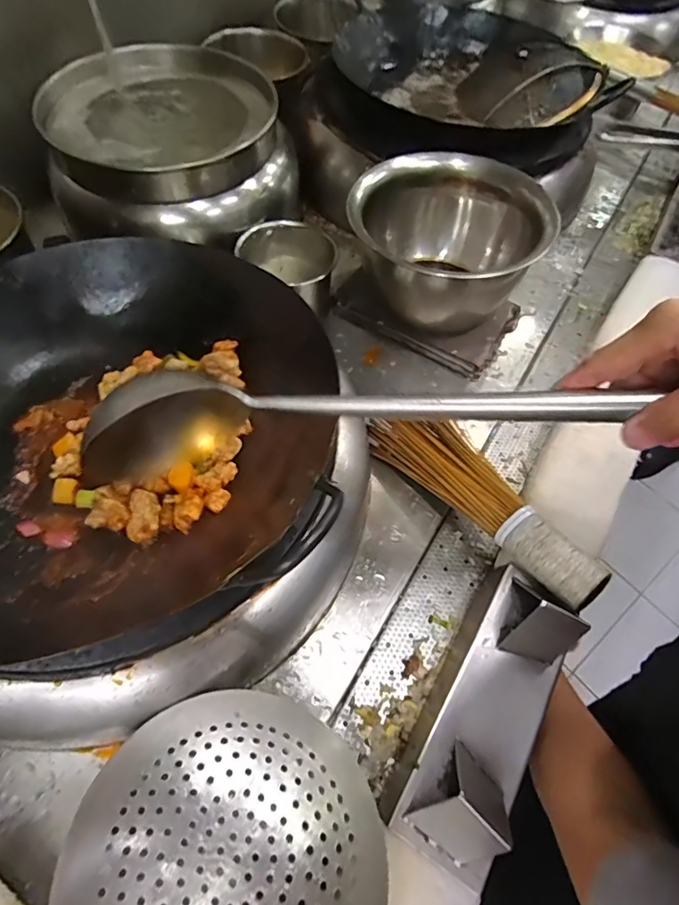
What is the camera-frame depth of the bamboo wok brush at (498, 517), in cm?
52.9
